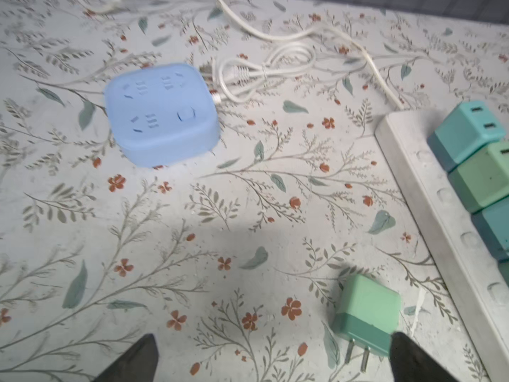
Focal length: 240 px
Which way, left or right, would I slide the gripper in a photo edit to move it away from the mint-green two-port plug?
left
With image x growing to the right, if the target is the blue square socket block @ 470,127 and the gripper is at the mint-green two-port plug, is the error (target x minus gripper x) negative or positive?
positive
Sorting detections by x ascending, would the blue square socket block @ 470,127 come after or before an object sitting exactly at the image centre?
after
